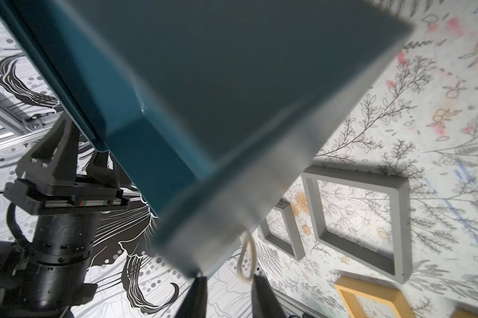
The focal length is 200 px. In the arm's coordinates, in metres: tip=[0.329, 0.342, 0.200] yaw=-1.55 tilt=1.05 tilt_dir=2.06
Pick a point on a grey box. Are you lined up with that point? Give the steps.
Grey box: at (396, 268)
Where the gripper would land if it went straight down: (425, 141)
Gap right in the picture ≈ 0.058 m (measured parallel to the ground, though from here the point appears left of the landing spot)
Gap up in the picture ≈ -0.113 m
Picture right, in the arm's axes = (cos(yaw), sin(yaw)) = (cos(-1.55), sin(-1.55)) = (0.021, -1.000)
Picture up, in the arm's axes = (-sin(yaw), cos(yaw)) = (1.000, 0.021)
Move = gap right × picture right + gap up × picture up = 0.058 × (0.021, -1.000) + (-0.113) × (1.000, 0.021) = (-0.112, -0.060) m
New position = tip + move = (0.329, 0.342) + (-0.112, -0.060) = (0.217, 0.282) m
Distance to move = √((-0.112)² + (-0.060)²) = 0.127 m
Lined up (within 0.02 m)? 0.127 ≥ 0.02, so no
